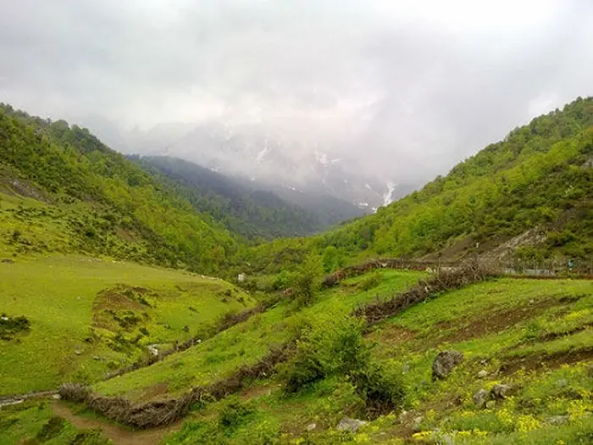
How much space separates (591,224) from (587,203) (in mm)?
9303

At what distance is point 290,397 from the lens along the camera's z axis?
26.2 meters

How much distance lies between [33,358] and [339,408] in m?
39.5

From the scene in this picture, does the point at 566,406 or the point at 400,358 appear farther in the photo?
the point at 400,358

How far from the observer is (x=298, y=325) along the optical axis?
112 feet

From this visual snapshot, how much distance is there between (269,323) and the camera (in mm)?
44719

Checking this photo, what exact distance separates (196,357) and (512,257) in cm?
5251

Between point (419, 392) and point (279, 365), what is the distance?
12210mm

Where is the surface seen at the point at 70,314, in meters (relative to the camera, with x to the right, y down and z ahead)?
(-28.24, 11.55, 59.06)

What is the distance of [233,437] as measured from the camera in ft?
75.8

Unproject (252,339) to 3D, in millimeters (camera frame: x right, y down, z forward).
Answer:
(-3822, 10243, 41375)

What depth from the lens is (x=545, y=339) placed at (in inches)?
761

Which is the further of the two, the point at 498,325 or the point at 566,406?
the point at 498,325

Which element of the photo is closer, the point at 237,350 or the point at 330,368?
the point at 330,368

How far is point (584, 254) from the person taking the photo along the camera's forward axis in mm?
61344

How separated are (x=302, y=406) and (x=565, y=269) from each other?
91.3ft

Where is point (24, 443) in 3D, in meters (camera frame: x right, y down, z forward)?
(-19.50, 15.83, 33.81)

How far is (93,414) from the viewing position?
37.2 metres

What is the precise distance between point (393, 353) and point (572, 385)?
13223 millimetres

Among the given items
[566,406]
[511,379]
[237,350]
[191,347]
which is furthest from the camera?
[191,347]

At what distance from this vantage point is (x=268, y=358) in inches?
1277

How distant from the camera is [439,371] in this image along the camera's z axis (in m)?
19.8

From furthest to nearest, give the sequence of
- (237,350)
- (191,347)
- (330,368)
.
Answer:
(191,347), (237,350), (330,368)
